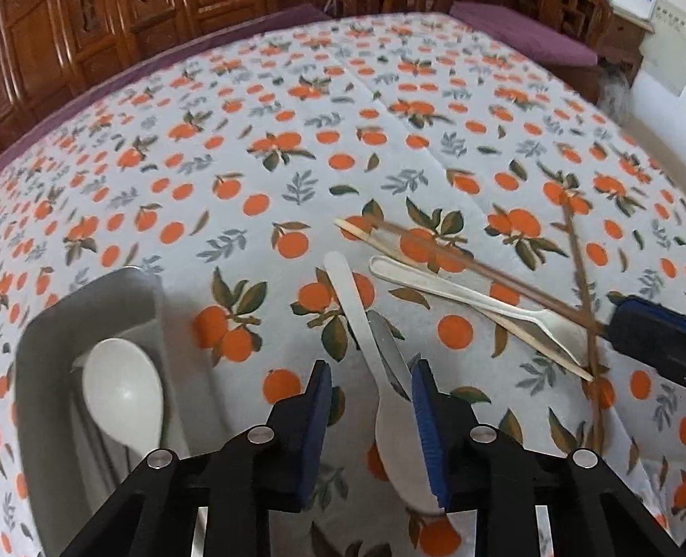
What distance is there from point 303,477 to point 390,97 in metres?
0.351

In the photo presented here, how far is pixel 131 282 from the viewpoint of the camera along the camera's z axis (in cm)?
16.2

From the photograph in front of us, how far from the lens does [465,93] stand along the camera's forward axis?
0.327 m

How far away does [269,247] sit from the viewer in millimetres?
225

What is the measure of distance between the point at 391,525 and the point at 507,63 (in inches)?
21.58

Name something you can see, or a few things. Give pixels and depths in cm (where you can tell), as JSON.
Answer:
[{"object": "brown chopstick", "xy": [512, 285], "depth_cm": 19.8}, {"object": "white spoon", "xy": [401, 441], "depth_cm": 15.7}, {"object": "ladle", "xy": [121, 396], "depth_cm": 15.7}, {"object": "metal tray", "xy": [40, 352]}, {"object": "tablecloth", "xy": [263, 141], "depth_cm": 29.0}]

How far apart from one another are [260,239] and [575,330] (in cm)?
21.8

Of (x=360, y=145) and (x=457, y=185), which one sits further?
(x=360, y=145)

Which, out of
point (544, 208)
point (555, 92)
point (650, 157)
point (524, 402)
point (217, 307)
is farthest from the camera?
point (555, 92)

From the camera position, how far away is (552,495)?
5.8 centimetres

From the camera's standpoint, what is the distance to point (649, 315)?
0.084 meters

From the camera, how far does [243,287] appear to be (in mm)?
211

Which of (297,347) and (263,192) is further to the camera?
(263,192)

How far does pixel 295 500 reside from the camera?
6.5 centimetres

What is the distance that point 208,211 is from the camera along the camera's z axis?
9.80 inches

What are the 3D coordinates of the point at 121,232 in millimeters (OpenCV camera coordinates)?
(-192, -40, 248)

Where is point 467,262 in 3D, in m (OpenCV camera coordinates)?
(0.080, -0.010, 0.210)

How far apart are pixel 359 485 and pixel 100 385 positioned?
156 millimetres
